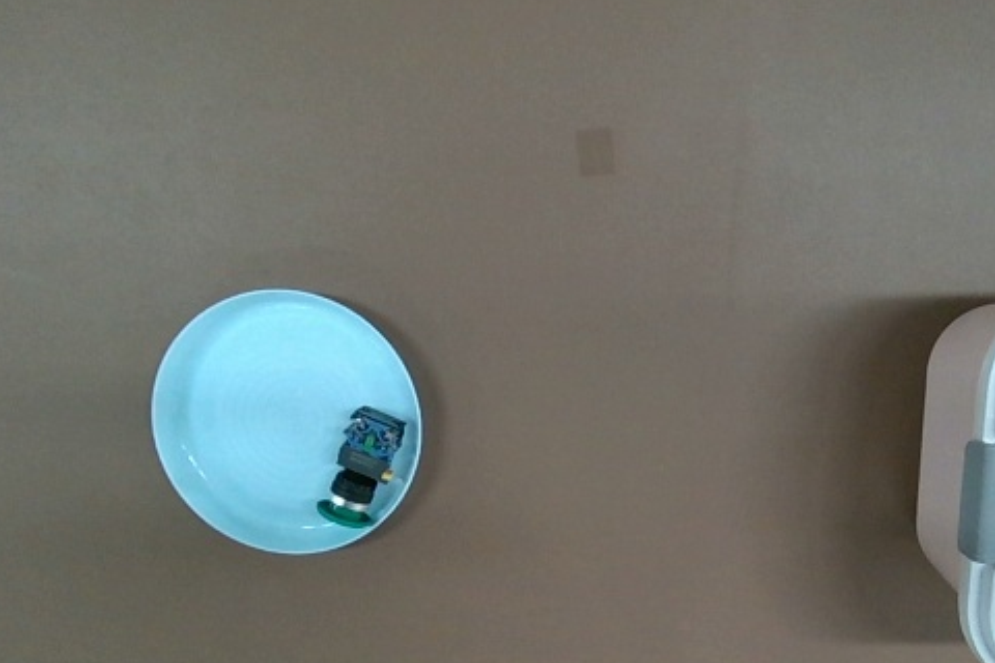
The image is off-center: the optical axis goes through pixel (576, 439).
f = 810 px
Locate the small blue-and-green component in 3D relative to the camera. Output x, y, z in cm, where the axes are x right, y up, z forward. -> (-14.3, -1.7, 54.1)
